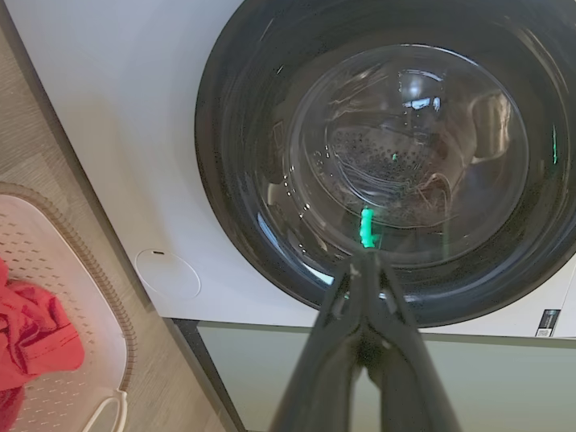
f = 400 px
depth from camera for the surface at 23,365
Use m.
Somewhere near 0.483 meters.
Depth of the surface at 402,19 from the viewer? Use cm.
36.7 centimeters from the camera.
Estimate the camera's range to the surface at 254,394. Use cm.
Around 90.1 centimeters.
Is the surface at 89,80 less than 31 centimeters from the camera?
No
